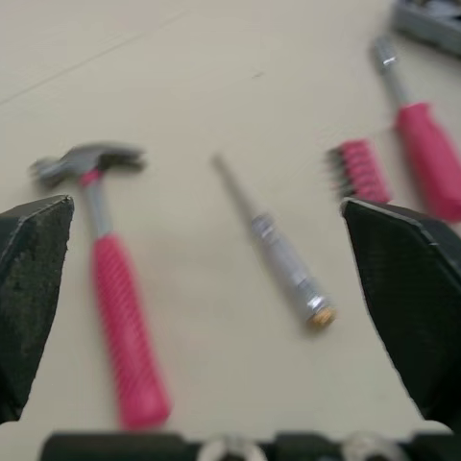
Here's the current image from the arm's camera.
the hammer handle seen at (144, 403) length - 101 millimetres
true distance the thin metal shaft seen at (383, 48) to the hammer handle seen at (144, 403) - 307 millimetres
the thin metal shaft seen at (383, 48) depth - 295 millimetres
